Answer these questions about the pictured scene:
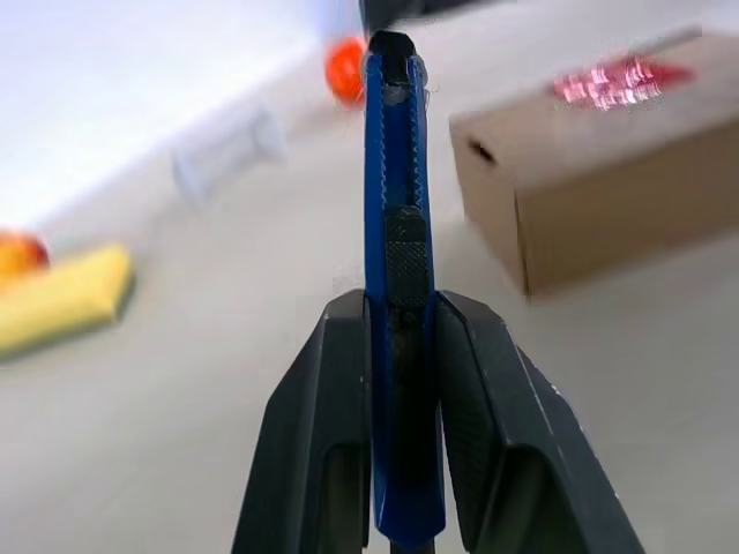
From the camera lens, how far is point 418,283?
0.090 m

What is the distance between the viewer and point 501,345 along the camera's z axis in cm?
7.2

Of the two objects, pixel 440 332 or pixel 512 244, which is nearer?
pixel 440 332

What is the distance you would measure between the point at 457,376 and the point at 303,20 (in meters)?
0.917

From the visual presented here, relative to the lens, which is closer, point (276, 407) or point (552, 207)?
point (276, 407)

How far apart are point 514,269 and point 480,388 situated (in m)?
0.151

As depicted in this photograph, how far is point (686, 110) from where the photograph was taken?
178 mm

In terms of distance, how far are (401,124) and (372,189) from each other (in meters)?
0.020

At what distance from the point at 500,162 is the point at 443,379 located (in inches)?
5.38

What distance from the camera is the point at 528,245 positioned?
0.606 ft

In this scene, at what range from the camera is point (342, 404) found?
0.200ft

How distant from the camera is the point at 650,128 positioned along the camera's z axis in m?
0.176

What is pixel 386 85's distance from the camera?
11.3 cm

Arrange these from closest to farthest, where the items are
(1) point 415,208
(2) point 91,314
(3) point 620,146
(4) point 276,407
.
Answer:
(4) point 276,407 → (1) point 415,208 → (3) point 620,146 → (2) point 91,314

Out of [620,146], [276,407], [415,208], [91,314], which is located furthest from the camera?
[91,314]

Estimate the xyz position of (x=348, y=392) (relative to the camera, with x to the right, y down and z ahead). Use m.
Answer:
(-0.003, 0.016, 0.062)

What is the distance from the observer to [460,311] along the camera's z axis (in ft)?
0.271

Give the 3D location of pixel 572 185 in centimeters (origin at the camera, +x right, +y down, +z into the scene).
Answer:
(7.7, -3.5, 17.1)

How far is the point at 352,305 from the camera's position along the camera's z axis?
8.5cm

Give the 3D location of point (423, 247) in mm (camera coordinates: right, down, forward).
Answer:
(11, -6, 93)

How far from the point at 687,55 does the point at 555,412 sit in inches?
9.29

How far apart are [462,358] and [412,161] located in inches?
2.06

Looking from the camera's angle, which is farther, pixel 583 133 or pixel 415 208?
pixel 583 133
